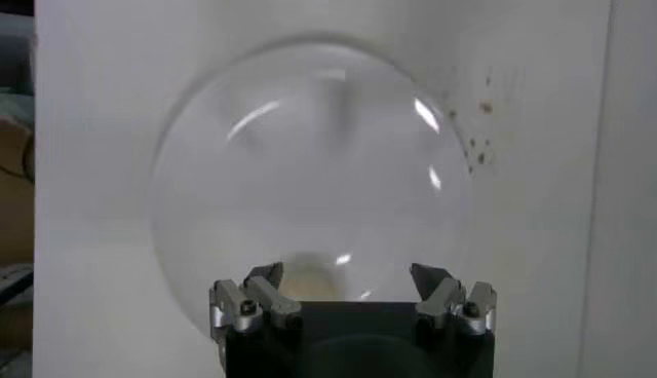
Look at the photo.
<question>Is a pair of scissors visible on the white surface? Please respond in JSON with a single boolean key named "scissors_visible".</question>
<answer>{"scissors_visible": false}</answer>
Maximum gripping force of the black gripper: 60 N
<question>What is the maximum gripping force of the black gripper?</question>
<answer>60 N</answer>
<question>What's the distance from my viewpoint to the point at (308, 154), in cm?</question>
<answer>34.2 cm.</answer>
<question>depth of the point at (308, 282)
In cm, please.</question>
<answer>34.6 cm.</answer>
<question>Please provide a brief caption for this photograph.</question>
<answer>Robotic gripper above a clear round object</answer>
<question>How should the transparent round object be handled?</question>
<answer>Gently, with a light and even grip</answer>
